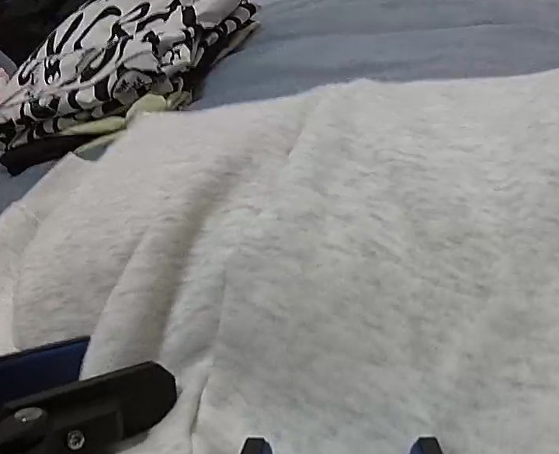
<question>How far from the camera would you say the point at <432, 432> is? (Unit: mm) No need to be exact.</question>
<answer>100</answer>
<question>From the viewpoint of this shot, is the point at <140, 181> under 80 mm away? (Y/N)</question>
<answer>N</answer>
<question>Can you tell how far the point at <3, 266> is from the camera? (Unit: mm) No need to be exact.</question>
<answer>291</answer>
